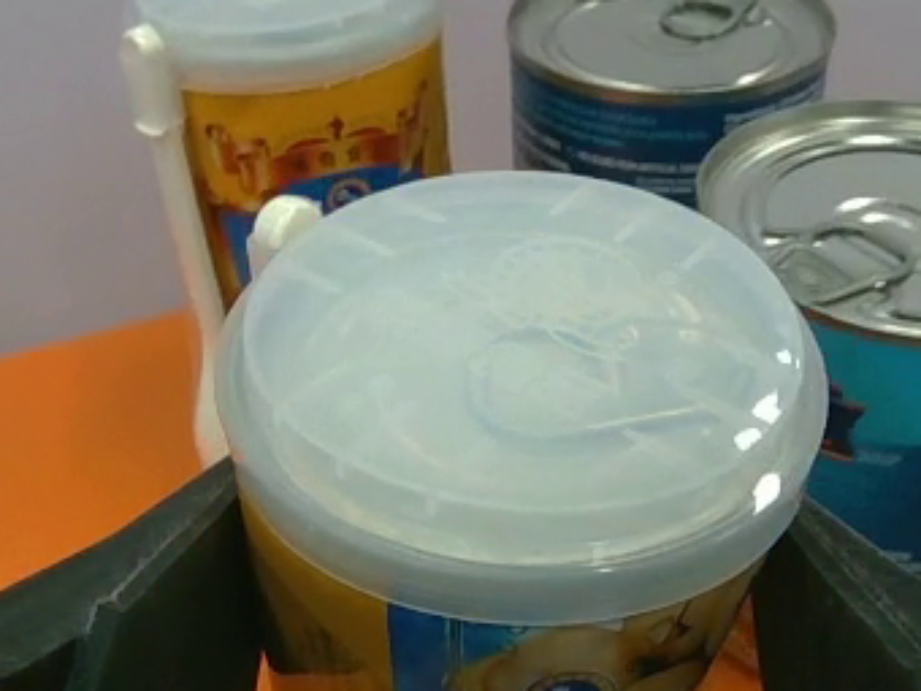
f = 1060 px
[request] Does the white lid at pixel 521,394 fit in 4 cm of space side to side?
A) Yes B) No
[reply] B
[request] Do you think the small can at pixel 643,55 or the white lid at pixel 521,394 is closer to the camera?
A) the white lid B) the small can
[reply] A
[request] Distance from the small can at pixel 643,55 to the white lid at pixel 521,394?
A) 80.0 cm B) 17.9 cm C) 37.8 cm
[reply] B
